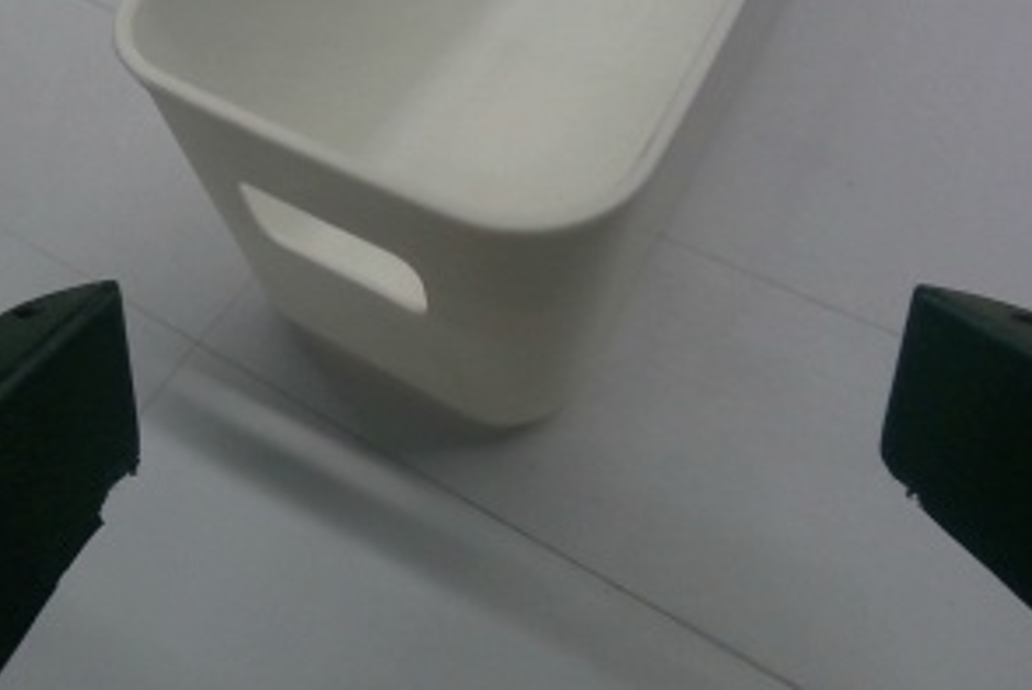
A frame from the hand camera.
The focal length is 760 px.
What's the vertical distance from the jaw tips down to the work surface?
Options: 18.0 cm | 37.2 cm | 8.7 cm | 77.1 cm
8.7 cm
